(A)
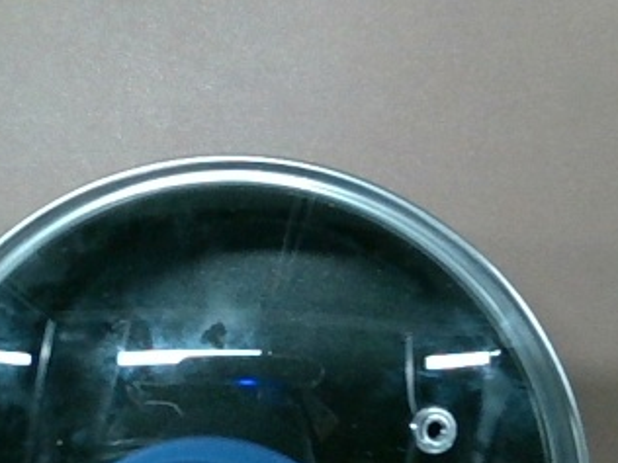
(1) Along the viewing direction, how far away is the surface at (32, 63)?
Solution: ~10.5 inches
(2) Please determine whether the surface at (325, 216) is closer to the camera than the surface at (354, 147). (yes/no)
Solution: Yes
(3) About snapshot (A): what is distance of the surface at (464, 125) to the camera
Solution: ~10.6 inches
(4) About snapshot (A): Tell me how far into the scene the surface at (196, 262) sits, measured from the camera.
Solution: ~7.4 inches
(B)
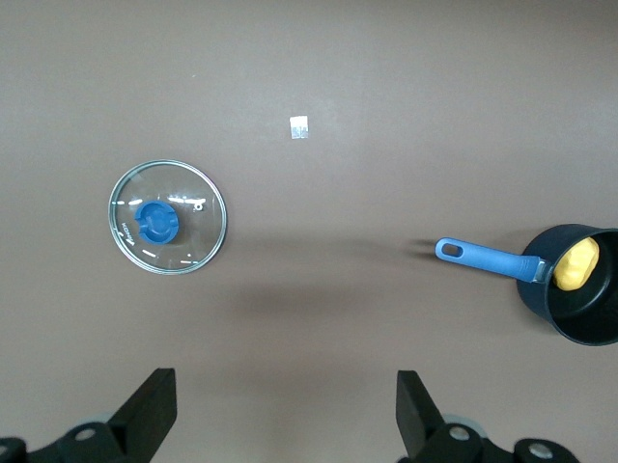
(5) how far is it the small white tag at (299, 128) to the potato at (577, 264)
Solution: ~17.5 inches
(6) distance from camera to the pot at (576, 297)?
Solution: ~23.2 inches
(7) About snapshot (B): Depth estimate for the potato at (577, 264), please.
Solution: ~20.9 inches
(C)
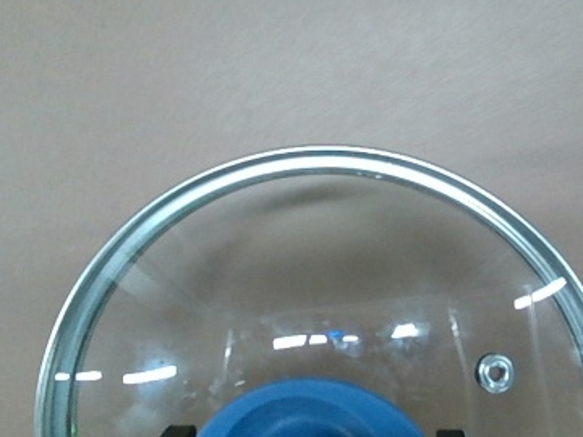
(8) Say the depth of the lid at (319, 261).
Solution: ~9.6 inches
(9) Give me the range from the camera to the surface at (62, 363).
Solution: ~7.7 inches
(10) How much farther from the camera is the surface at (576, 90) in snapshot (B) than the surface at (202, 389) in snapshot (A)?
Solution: 13.8 inches
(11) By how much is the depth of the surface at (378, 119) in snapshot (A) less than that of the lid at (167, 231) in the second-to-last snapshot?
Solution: 9.7 inches
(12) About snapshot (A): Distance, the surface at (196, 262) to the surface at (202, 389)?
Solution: ~1.3 inches
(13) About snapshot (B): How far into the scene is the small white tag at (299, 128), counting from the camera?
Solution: ~21.3 inches
